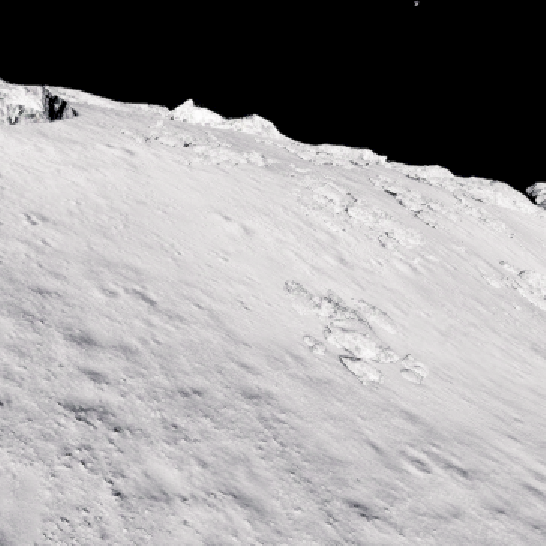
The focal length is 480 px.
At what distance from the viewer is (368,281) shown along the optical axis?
859 inches

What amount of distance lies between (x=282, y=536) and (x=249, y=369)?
4.72m

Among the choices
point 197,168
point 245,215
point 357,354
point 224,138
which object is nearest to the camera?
point 357,354

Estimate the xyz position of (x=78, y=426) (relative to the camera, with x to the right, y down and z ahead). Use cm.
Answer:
(-348, 267, 882)

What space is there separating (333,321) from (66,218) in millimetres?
10094

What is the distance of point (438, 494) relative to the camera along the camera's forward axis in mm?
11382

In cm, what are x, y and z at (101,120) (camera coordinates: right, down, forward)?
(-1099, -974, 2892)

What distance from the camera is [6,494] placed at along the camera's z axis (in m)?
7.02

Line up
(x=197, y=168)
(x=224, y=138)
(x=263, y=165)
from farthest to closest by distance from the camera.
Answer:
(x=224, y=138) → (x=263, y=165) → (x=197, y=168)

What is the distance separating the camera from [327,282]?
20.1 meters

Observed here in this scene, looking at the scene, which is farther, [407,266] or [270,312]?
[407,266]

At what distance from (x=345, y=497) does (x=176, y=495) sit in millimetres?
3486

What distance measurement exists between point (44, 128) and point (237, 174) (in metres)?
11.0

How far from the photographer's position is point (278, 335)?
1521 centimetres

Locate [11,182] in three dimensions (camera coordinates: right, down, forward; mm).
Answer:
(-10155, -3535, 17676)

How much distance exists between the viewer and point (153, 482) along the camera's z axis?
27.8 feet

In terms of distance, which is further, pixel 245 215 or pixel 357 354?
pixel 245 215

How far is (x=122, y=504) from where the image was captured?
306 inches

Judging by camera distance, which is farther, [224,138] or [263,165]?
[224,138]

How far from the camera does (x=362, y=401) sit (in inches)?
543

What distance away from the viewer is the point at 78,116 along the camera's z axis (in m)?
28.3

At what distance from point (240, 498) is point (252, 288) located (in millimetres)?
8981

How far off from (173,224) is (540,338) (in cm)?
1812
